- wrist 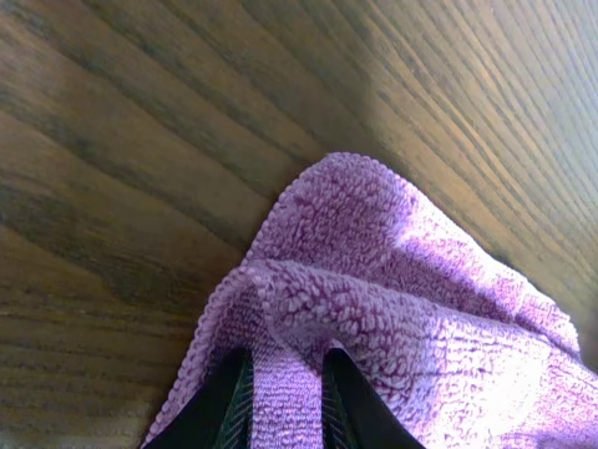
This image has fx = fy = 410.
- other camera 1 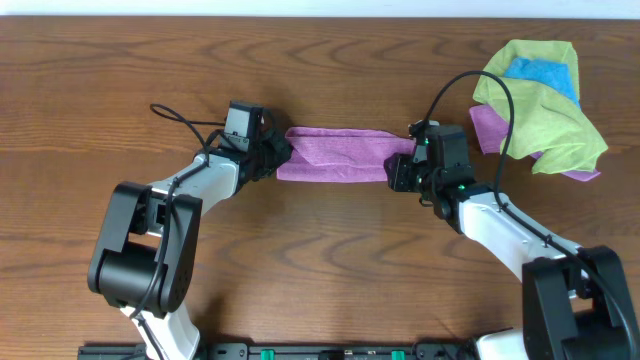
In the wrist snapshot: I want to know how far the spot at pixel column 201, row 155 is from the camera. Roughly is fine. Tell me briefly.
Its depth is about 9 cm.
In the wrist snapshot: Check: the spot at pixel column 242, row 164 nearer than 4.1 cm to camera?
no
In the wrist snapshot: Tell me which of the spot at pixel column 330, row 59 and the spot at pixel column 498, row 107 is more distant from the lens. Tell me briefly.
The spot at pixel column 498, row 107 sits farther back.
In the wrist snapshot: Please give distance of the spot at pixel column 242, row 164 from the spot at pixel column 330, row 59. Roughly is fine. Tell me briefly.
Straight line: 4 cm.
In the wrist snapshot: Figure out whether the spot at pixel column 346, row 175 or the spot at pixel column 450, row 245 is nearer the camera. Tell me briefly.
The spot at pixel column 346, row 175 is closest.
